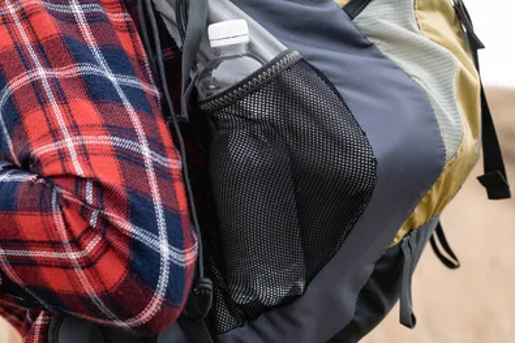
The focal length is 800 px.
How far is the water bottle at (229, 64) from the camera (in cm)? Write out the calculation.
Edges: (223, 20), (223, 91)
Actual size: about 7.9 cm
Size in pixels = 91 - 20 = 71 px
Depth = focal length * actual size / size in pixels = 800 * 7.9 / 71 = 89.0 cm
